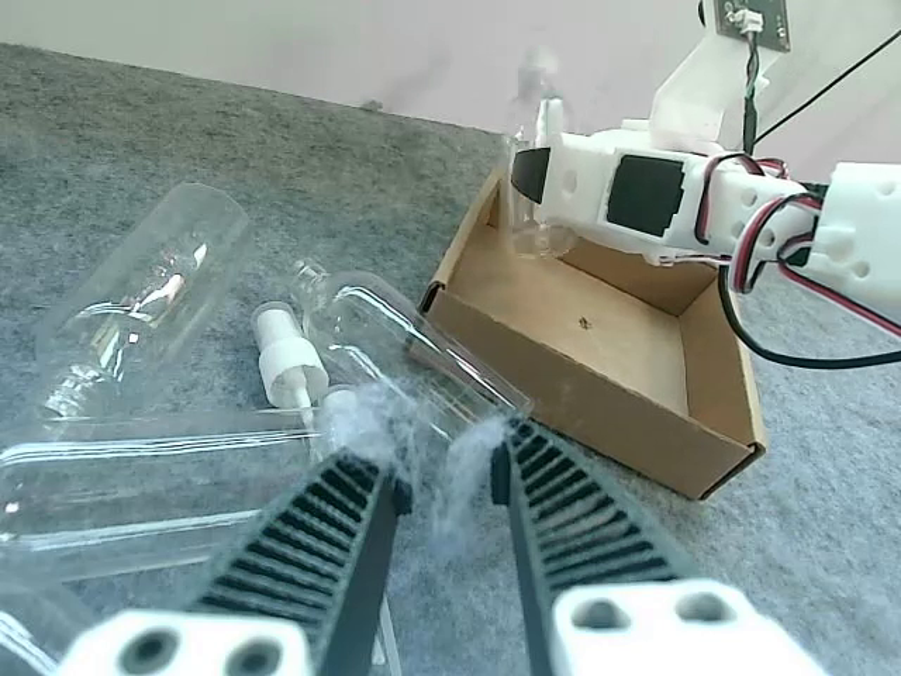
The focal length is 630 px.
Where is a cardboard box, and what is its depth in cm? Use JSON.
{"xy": [627, 358], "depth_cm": 35.2}
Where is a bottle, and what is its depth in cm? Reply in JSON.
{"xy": [133, 317], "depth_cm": 24.6}
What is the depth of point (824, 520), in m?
0.31
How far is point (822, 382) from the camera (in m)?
0.42
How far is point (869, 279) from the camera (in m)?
0.17
